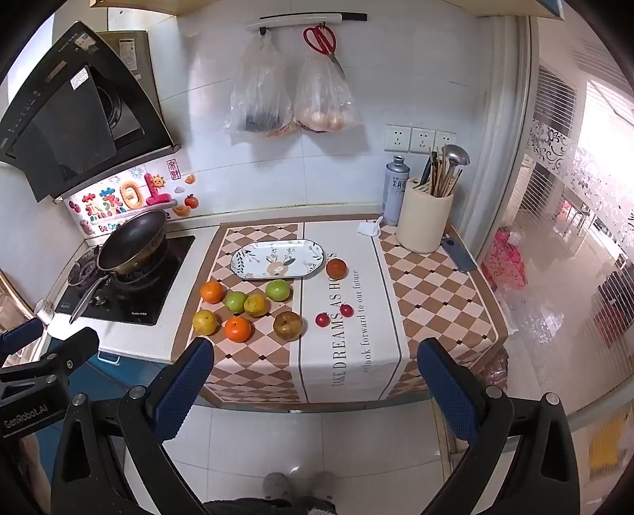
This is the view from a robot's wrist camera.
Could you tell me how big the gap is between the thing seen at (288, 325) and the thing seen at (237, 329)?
6.1 cm.

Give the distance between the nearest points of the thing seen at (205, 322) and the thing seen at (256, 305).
7.5 cm.

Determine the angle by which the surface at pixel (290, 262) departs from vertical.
89 deg.

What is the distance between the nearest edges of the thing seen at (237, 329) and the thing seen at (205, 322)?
3.3 cm.

